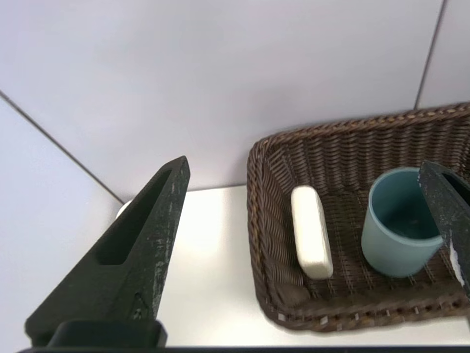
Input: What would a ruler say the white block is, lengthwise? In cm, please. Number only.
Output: 9.6
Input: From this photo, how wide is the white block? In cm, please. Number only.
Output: 3.2
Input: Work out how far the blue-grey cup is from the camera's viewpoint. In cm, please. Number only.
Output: 26.3
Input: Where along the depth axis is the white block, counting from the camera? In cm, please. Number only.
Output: 30.4
